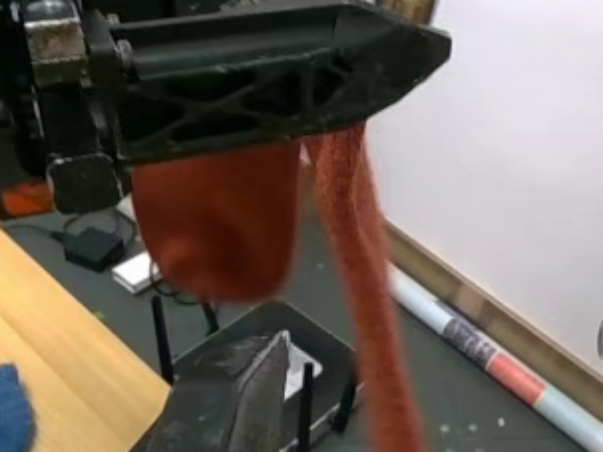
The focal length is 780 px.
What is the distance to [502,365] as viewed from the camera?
4.000 feet

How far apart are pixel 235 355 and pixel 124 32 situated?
0.260ft

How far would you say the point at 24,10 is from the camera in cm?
14.1

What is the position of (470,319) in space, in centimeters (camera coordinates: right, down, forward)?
(29.2, 16.1, 130.3)

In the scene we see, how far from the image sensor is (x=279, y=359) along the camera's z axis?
98mm

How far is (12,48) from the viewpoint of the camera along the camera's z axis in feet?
0.482

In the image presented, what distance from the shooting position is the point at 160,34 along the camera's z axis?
0.479ft

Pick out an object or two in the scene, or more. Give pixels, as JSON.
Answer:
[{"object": "rust red sock", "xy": [375, 321]}]

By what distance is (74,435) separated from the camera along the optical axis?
1.151ft

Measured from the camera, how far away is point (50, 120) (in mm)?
145

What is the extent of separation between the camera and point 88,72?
0.142 m

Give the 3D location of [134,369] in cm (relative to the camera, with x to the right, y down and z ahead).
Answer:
(-8.0, 7.0, 38.3)
